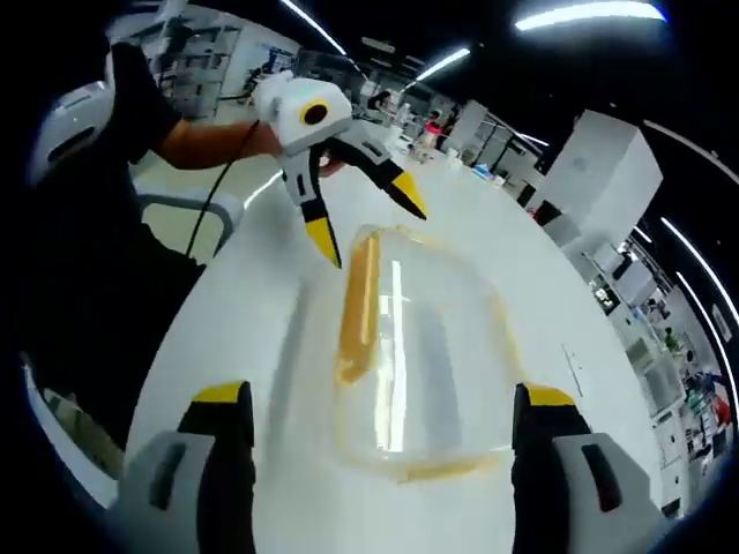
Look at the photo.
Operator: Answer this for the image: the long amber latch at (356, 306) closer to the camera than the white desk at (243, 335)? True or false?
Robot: True
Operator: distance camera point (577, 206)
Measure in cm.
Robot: Approximately 209.1 centimeters
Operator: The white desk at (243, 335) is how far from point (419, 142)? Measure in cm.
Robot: Approximately 94.8 centimeters
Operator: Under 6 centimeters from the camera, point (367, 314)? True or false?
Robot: False
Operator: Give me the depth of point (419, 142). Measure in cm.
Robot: Approximately 85.6 centimeters
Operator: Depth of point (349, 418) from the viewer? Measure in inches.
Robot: Approximately 6.4 inches
